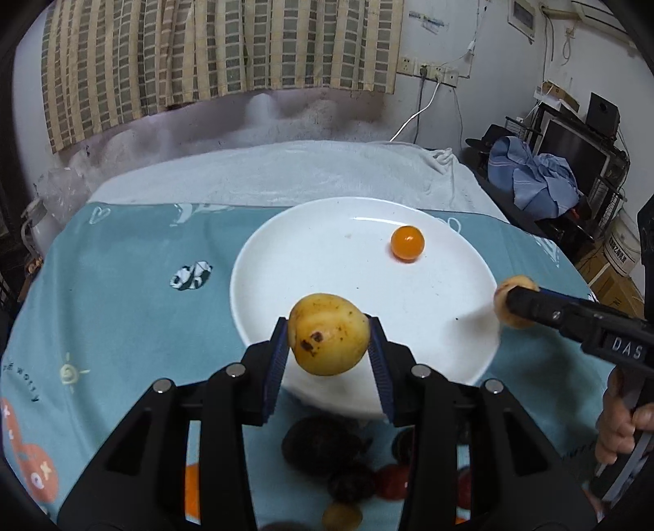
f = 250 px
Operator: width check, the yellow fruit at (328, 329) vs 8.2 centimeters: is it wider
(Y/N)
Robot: N.
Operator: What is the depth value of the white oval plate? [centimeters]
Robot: Relative to the camera, the white oval plate sits at a depth of 23.1 centimeters.
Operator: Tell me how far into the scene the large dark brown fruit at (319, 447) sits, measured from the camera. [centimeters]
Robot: The large dark brown fruit at (319, 447) has a depth from the camera of 12.6 centimeters.
